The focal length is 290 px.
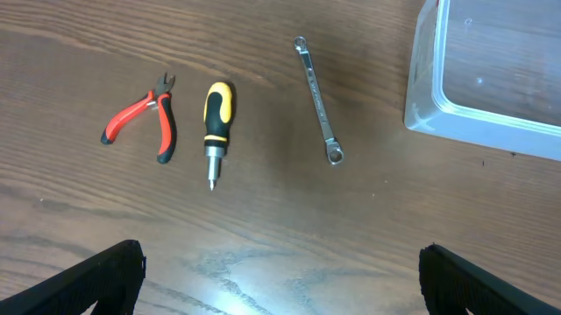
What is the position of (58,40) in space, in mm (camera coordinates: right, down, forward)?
(-286, -150, 359)

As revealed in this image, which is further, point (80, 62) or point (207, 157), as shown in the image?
point (80, 62)

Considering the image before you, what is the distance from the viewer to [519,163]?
326 mm

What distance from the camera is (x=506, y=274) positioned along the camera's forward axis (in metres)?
0.303

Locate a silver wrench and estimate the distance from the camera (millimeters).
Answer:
(317, 98), 336 millimeters

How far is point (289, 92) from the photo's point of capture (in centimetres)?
34.4

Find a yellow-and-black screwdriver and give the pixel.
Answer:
(216,118)

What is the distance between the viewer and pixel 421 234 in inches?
12.28

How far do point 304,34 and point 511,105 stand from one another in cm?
26.5

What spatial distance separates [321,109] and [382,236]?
15.9 cm

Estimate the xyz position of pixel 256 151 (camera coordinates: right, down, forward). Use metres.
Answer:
(-0.030, -0.007, 0.330)

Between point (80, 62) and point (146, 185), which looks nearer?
point (146, 185)

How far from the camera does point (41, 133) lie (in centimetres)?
33.5

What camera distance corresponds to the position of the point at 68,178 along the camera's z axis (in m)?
0.325

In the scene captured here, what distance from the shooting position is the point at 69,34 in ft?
1.184

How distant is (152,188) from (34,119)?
171 millimetres

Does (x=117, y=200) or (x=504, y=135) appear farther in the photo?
(x=117, y=200)

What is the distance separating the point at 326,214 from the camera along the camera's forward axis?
1.038ft

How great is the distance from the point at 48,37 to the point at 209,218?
0.314 m
